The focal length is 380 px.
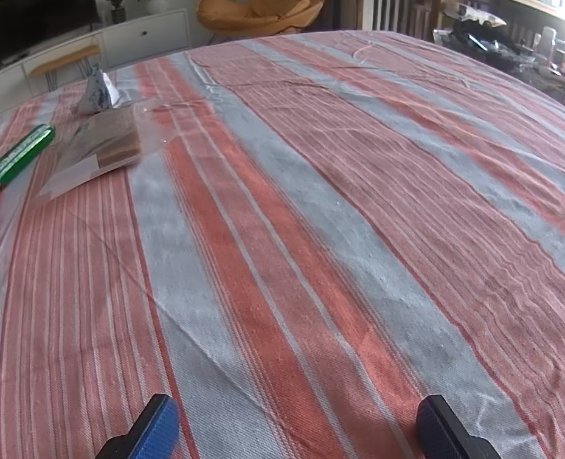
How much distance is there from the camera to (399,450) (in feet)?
0.318

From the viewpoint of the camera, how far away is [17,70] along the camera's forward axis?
193.8 cm

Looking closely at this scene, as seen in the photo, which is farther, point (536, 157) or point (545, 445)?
point (536, 157)

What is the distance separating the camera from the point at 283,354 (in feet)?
0.418

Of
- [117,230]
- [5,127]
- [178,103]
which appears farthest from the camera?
[5,127]

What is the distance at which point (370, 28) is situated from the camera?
6.752ft

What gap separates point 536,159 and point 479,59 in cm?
53.8

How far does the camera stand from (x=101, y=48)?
2.160 m

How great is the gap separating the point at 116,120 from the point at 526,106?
0.409 meters

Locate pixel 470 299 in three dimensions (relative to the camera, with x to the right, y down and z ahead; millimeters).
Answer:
(80, 27, 143)

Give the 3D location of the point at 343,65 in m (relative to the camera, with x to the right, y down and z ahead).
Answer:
(0.070, -0.197, 0.411)

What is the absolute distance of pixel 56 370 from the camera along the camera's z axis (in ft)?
0.405

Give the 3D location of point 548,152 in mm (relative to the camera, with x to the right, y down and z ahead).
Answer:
(222, -77, 257)

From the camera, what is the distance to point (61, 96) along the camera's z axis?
0.435m

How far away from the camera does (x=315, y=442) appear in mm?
101

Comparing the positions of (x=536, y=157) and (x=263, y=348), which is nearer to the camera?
(x=263, y=348)

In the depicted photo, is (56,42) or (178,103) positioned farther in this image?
(56,42)

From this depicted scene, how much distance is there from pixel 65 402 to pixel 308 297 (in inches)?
4.13

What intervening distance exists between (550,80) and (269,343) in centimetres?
71.9

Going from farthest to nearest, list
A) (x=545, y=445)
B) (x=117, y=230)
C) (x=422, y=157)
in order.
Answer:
(x=422, y=157) → (x=117, y=230) → (x=545, y=445)

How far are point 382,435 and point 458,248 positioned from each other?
0.101 m

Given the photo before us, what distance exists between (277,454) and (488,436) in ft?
0.233

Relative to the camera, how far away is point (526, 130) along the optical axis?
290 mm
